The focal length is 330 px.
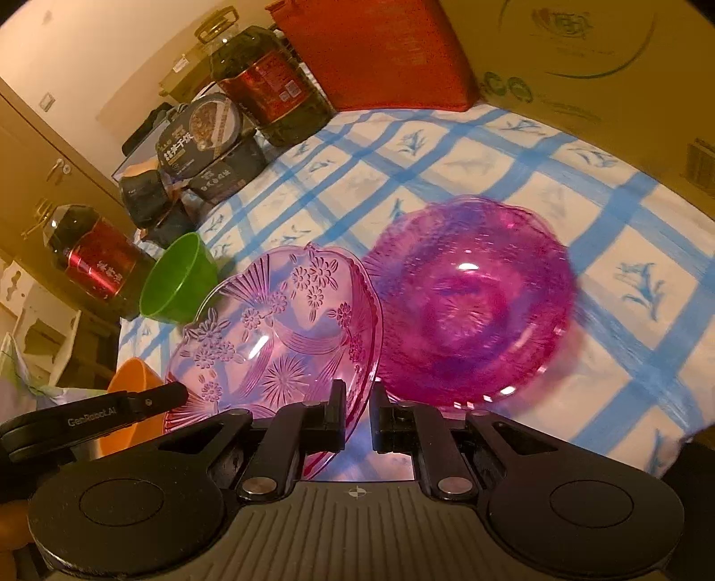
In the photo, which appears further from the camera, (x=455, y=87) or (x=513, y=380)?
(x=455, y=87)

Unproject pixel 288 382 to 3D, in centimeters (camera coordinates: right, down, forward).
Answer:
(-4.1, 4.5, 20.0)

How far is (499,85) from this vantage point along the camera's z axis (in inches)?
13.87

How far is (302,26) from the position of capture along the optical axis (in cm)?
42.5

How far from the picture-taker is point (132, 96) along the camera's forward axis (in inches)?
45.68

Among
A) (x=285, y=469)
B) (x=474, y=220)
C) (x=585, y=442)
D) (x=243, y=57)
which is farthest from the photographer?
(x=243, y=57)

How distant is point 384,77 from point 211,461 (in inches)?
22.85

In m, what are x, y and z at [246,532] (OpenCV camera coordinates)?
(-0.018, 0.036, 0.044)

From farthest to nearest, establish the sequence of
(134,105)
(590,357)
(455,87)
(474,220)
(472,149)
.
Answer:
1. (134,105)
2. (455,87)
3. (472,149)
4. (474,220)
5. (590,357)

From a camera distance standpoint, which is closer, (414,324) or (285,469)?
(285,469)

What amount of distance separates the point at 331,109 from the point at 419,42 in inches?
12.44

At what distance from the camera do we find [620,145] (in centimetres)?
24.0

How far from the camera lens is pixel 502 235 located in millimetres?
259

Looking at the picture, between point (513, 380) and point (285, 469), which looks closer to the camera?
point (285, 469)

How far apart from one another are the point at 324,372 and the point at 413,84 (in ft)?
1.564

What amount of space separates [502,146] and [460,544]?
1.337ft

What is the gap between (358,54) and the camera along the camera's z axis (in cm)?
43.5

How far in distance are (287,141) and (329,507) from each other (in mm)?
708

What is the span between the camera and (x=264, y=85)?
0.520 metres

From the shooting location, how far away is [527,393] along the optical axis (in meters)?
0.215

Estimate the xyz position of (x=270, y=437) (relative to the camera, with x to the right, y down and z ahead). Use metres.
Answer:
(-0.021, 0.032, 0.077)

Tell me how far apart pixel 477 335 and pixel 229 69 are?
2.059 ft

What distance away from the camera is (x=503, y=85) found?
34.4 centimetres
